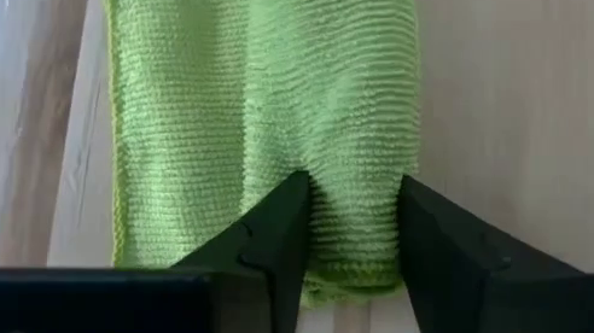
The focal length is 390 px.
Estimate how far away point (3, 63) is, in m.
0.119
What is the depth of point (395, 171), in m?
0.096
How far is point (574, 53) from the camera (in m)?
0.117
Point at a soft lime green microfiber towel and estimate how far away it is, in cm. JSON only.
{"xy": [262, 27], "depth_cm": 11.0}
